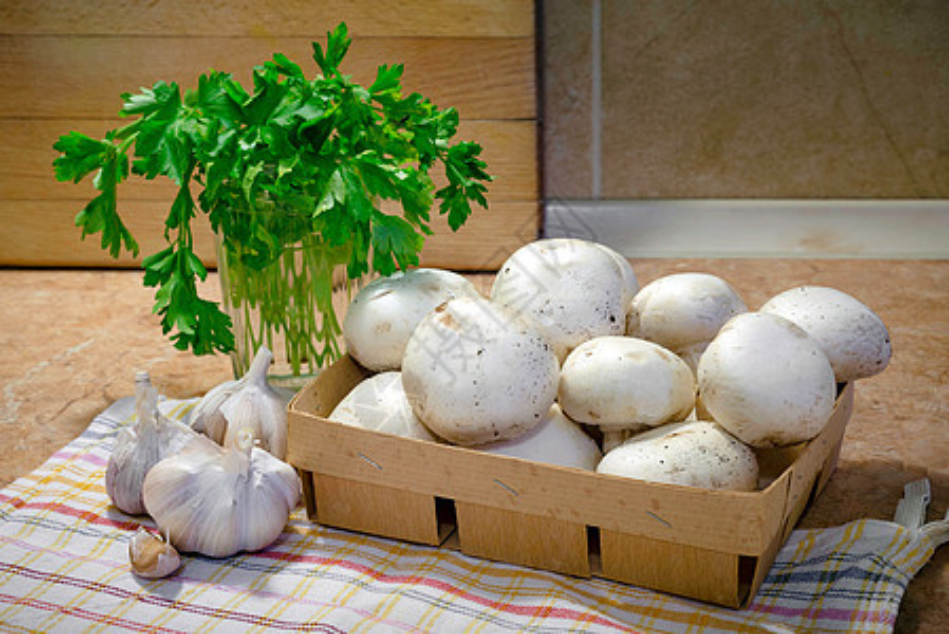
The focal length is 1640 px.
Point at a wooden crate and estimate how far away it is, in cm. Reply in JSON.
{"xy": [554, 501], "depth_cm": 66.2}
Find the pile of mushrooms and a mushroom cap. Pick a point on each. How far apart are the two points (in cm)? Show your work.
Pile of mushrooms: pixel (607, 366), depth ≈ 67.7 cm
Mushroom cap: pixel (478, 373), depth ≈ 66.9 cm
Difference across the image ≈ 5.3 cm
Depth difference = 67.7 − 66.9 = 0.8 cm
Straight-line distance = √(difference across the image² + depth difference²) = √(5.3² + 0.8²) = 5.4 cm
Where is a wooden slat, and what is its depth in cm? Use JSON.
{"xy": [523, 539], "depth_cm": 68.3}
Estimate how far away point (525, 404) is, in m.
0.672
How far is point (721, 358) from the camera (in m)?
0.667
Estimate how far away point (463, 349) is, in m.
0.675
